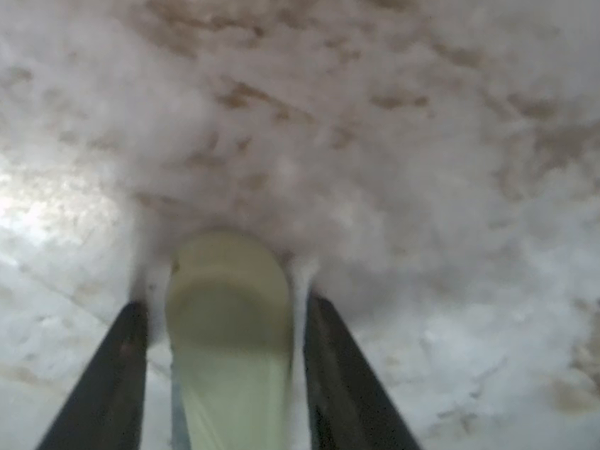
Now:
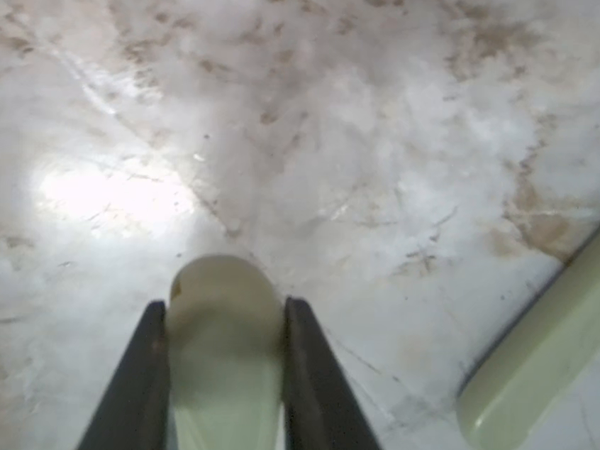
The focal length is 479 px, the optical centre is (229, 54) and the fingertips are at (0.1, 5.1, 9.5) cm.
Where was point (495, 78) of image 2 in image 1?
[564, 196]
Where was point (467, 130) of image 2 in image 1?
[522, 264]
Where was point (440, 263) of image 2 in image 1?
[483, 423]
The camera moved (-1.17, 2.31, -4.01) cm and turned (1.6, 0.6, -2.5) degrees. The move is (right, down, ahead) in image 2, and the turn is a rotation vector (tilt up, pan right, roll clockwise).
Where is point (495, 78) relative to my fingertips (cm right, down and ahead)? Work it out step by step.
Same point in image 1: (564, 196)
Lens distortion: small
With the camera's turn undone = (564, 196) rotated by (-1.6, -0.6, 2.5) degrees = (553, 224)
Shift in y = 224 − 78 = 146 px
Pixels from centre = 224 − 54 = 170 px
Depth = (focal length × move down − pixels from centre × move ahead) / shift = (479 × 2.31 − 170 × (-4.01)) / 146 = (1106.49 − (-681.7)) / 146 = 1788.19 / 146 = 12.2 cm
Right of the camera = (x − centre x) × depth / focal length = (495 − 229) × 12.2 / 479 = 6.8 cm
Down from the camera = (y − centre y) × depth / focal length = (78 − 54) × 12.2 / 479 = 0.6 cm
From the fingertips = (right, down, depth) − fingertips = (6.8, 0.6, 12.2) − (0.1, 5.1, 9.5) = (6.7, -4.5, 2.7) cm
Between the fingers? no
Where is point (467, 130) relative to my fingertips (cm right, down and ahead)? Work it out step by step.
Same point in image 1: (522, 264)
Lens distortion: small
With the camera's turn undone = (522, 264) rotated by (-1.6, -0.6, 2.5) degrees = (509, 291)
Shift in y = 291 − 130 = 161 px
Pixels from centre = 291 − 54 = 237 px
Depth = (focal length × move down − pixels from centre × move ahead) / shift = (479 × 2.31 − 237 × (-4.01)) / 161 = (1106.49 − (-950.37)) / 161 = 2056.86 / 161 = 12.8 cm
Right of the camera = (x − centre x) × depth / focal length = (467 − 229) × 12.8 / 479 = 6.4 cm
Down from the camera = (y − centre y) × depth / focal length = (130 − 54) × 12.8 / 479 = 2.0 cm
From the fingertips = (right, down, depth) − fingertips = (6.4, 2.0, 12.8) − (0.1, 5.1, 9.5) = (6.3, -3.1, 3.3) cm
Between the fingers? no
